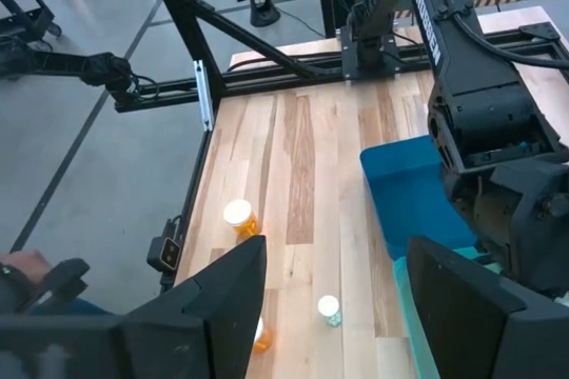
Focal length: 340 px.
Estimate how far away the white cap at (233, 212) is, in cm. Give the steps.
Actual size ≈ 4.6 cm
Opposite edges: (223, 212), (251, 212)
Size in pixels = 251 - 223 = 28 px
Distance = focal length · actual size / size in pixels = 340 · 4.6 / 28 = 55.9 cm
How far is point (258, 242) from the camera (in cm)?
9.8
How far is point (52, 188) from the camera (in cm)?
210.4
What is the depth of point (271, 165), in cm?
68.2
